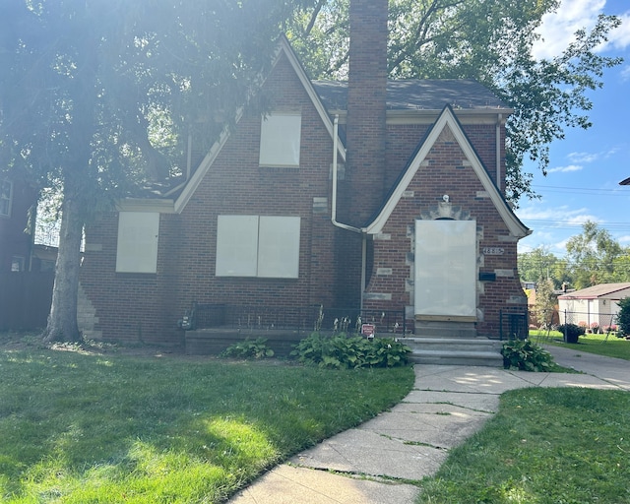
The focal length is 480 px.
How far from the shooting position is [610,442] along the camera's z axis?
4453 mm

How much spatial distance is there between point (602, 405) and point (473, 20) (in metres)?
20.2

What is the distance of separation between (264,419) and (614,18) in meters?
24.5

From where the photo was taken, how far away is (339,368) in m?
8.44

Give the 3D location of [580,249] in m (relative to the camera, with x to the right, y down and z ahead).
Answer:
(41.83, -0.39, 74.94)

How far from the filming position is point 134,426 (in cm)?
456

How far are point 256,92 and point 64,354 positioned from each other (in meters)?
7.16

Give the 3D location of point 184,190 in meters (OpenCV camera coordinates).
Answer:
(-3.35, -1.58, 12.20)

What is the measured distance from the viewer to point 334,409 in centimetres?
536

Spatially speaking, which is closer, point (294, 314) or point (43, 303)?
point (294, 314)

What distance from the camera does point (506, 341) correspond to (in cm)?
947

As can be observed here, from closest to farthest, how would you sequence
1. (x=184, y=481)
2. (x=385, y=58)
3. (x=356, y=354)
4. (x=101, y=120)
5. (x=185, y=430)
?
(x=184, y=481) < (x=185, y=430) < (x=356, y=354) < (x=101, y=120) < (x=385, y=58)

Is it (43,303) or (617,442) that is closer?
(617,442)

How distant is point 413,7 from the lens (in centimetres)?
2427

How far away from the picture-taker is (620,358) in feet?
41.2

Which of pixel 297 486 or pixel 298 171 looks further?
pixel 298 171

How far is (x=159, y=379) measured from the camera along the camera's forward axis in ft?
22.8

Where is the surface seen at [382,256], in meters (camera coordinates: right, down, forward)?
(1.50, 0.10, 10.58)

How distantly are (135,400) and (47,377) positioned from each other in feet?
7.16

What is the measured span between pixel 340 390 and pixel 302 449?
2259 mm

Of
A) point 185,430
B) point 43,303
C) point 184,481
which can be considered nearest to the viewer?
point 184,481

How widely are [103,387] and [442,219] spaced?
7534 mm

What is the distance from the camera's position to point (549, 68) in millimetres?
20891
